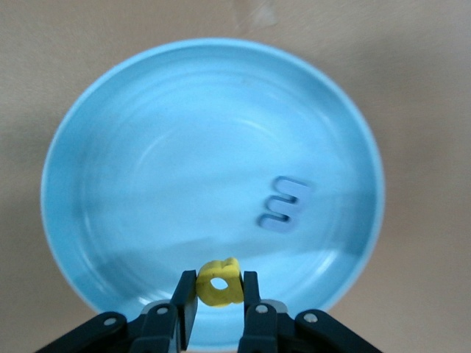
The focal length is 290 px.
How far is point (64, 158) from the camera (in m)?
0.151
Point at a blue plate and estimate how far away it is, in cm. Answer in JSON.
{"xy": [167, 156], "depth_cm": 17.3}
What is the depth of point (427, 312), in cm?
23.4
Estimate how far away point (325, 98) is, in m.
0.156
